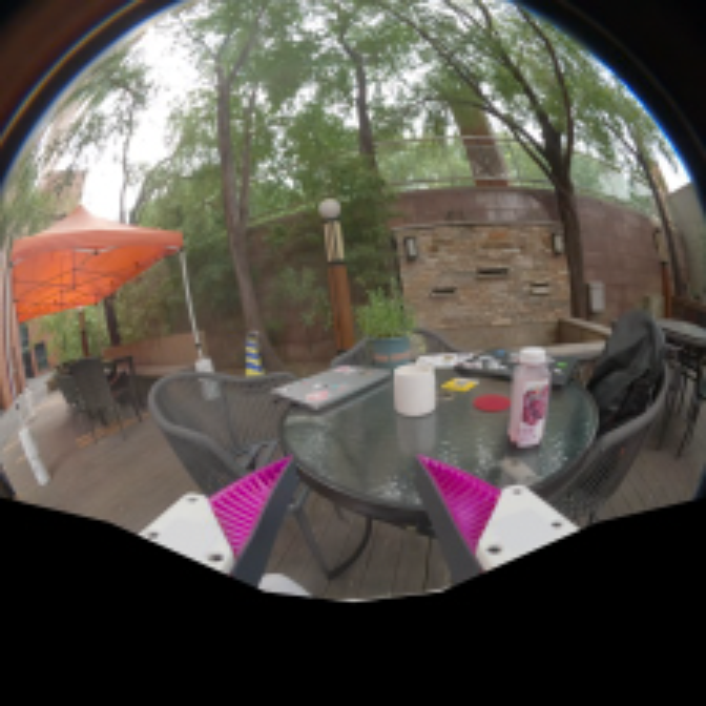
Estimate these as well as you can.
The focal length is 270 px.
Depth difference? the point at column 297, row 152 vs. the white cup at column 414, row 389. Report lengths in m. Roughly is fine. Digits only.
2.3
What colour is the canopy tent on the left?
Orange.
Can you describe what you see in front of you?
I see an outdoor patio with a round glass table holding a laptop, a cup, a bottle and other items, surrounded by chairs, with trees, a wall and a canopy tent behind it.
